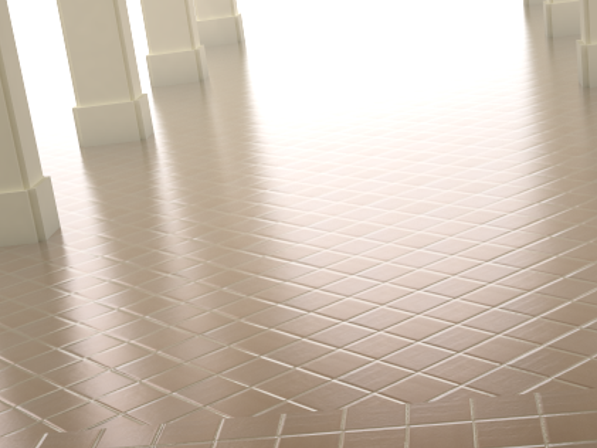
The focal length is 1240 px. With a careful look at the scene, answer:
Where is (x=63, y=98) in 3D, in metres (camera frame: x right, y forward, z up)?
(-3.25, 17.33, 1.72)

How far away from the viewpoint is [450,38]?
17722 mm

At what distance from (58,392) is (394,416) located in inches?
76.3

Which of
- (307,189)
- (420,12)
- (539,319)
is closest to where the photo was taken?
(539,319)

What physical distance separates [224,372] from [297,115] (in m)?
7.32

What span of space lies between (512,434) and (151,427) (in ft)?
5.77

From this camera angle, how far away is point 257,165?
11.4 meters

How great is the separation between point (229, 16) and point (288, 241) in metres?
12.4

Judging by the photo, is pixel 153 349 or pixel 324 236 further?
pixel 324 236

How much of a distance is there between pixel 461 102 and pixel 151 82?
5651mm

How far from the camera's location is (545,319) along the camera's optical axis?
668 centimetres

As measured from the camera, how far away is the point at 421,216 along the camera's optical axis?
901 cm

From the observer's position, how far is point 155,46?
56.0 feet

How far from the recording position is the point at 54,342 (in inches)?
291

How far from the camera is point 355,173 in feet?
34.7

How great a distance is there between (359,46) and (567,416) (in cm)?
1328

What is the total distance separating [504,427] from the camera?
5460mm

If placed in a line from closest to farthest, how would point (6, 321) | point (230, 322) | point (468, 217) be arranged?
point (230, 322)
point (6, 321)
point (468, 217)

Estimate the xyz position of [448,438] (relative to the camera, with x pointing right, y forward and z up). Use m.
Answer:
(0.66, 5.43, -0.95)

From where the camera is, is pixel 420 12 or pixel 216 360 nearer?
pixel 216 360

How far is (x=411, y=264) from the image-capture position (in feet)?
26.0

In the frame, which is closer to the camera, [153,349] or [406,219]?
[153,349]

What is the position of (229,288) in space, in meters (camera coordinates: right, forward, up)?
(-0.45, 7.96, -0.42)
